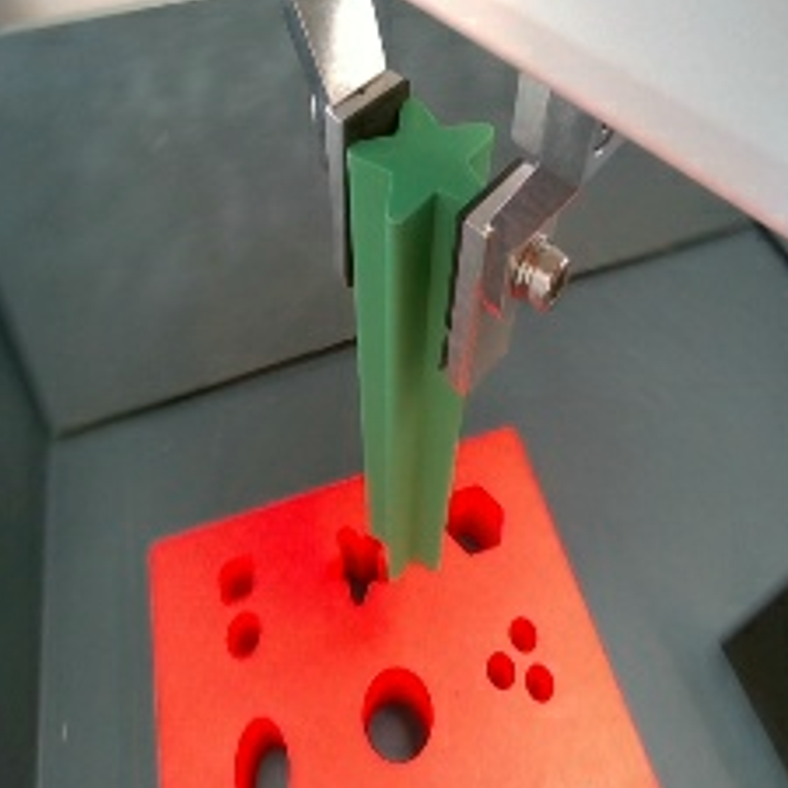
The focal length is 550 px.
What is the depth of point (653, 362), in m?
0.45
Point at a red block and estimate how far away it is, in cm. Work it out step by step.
Position in the image: (281, 625)
Opposite edges: (154, 662), (595, 643)
Size in pixels = sqrt((595 - 154)**2 + (662 - 643)**2) = 441 px
True size ~ 23.3 cm
Depth = focal length * true size / size in pixels = 550 * 23.3 / 441 = 29.1 cm
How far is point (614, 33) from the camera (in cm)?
6.9
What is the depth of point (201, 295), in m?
0.41
